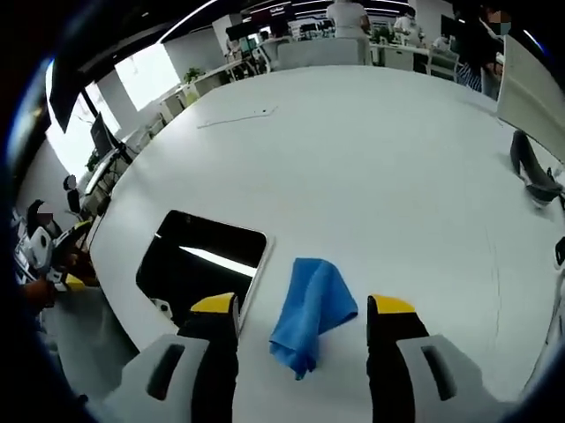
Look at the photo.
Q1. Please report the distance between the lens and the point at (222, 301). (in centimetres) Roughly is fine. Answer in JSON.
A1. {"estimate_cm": 9}

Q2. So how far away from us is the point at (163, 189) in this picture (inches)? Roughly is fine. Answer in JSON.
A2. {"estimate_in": 14}

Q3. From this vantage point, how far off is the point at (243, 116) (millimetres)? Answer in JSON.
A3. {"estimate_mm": 468}

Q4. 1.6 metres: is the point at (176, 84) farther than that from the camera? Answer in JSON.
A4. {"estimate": true}

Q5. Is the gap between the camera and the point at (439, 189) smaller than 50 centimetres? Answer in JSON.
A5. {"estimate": true}

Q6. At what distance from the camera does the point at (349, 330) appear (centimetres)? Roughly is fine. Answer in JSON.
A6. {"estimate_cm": 15}

